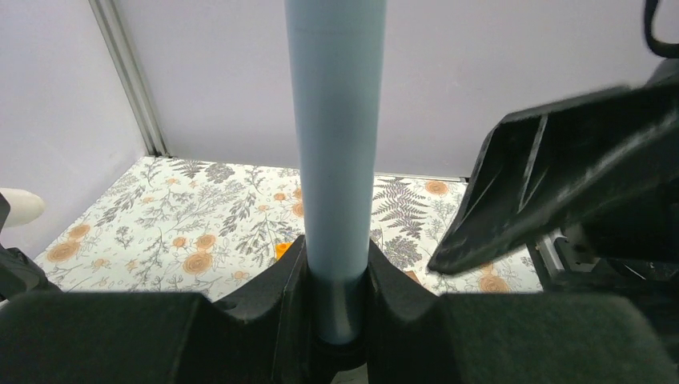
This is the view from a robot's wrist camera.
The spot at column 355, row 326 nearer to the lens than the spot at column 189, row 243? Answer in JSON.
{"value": true}
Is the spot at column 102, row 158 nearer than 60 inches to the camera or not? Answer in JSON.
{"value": true}
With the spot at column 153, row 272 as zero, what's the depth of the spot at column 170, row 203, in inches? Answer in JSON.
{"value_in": 4.4}
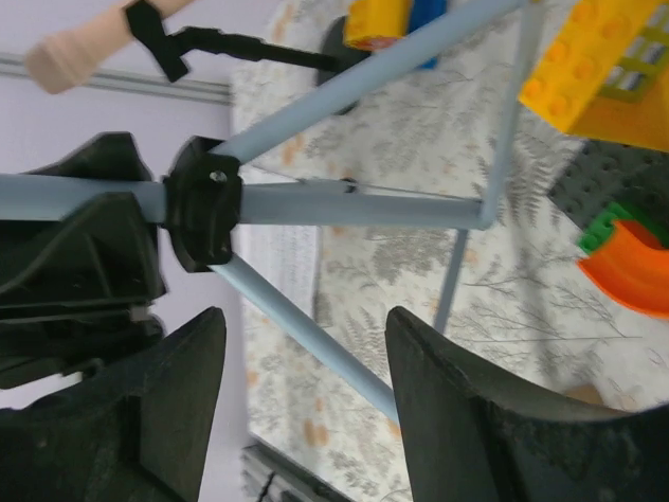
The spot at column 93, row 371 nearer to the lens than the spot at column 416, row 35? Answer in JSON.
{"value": false}
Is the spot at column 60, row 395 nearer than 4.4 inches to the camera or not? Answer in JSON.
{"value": true}
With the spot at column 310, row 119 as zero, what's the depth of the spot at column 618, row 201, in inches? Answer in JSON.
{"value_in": 2.4}
